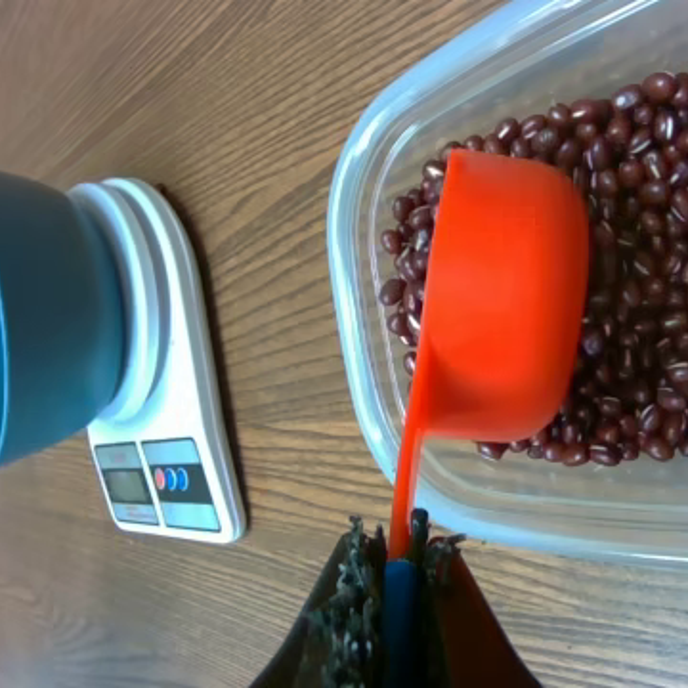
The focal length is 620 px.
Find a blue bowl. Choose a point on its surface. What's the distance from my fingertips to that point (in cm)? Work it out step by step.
Where the fingertips would meet: at (413, 568), depth: about 9.5 cm
Blue bowl: at (20, 302), depth: about 27.6 cm
Forward = object depth - fingertip depth = 27.6 - 9.5 = 18.1 cm
Right of the fingertips: about -17.7 cm
Down from the fingertips: about -5.2 cm
Straight-line distance = sqrt(forward^2 + right^2 + down^2) = sqrt(18.1^2 + (-17.7)^2 + (-5.2)^2) = 25.8 cm
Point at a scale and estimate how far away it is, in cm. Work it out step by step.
Pixel: (159, 446)
Opposite edges: (110, 180), (178, 537)
Size in pixels = sqrt((178 - 110)^2 + (537 - 180)^2) = 363 px
Actual size: about 21.3 cm
Distance = focal length * actual size / size in pixels = 620 * 21.3 / 363 = 36.4 cm
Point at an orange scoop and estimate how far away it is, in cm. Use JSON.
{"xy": [511, 236], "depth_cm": 11.5}
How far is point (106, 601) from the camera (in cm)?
49.6
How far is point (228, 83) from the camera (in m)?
0.32
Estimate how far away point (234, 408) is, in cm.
34.5
